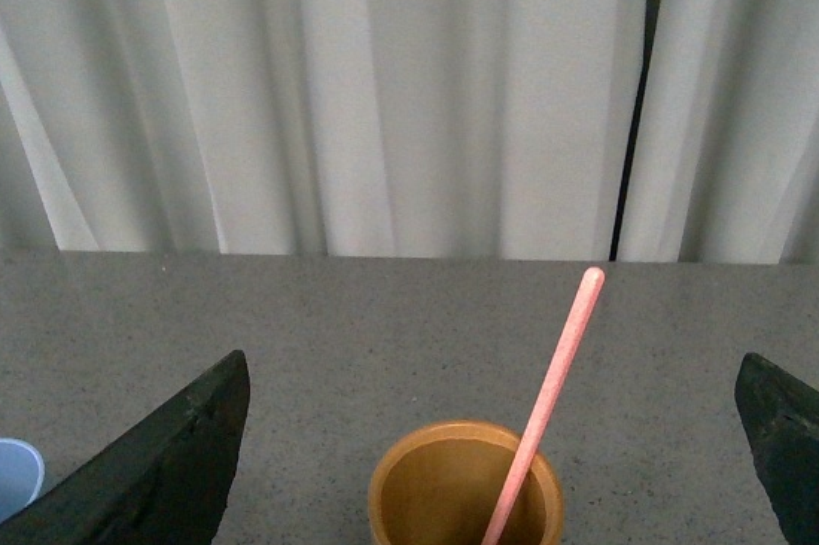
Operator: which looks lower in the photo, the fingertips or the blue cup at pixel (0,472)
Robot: The blue cup at pixel (0,472).
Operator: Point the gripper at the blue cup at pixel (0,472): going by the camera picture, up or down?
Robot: Down.
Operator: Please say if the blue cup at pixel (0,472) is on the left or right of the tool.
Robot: Left.
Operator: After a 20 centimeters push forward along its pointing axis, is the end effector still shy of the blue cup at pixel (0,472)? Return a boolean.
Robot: False
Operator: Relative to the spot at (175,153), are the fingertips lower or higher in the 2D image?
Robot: Lower.
